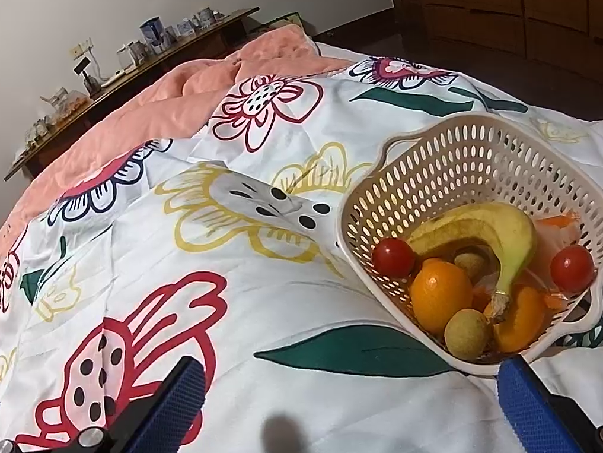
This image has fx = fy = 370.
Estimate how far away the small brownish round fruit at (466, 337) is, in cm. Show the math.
Physical size ≈ 2.7 cm
Endpoints: (458, 358), (477, 311)
Apparent size = √((477 − 458)² + (358 − 311)²) = 51 px
Distance = focal length × physical size ÷ apparent size = 370 × 2.7 ÷ 51 = 19.6 cm
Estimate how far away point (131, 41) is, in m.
1.831
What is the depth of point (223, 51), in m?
2.016
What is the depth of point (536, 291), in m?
0.197
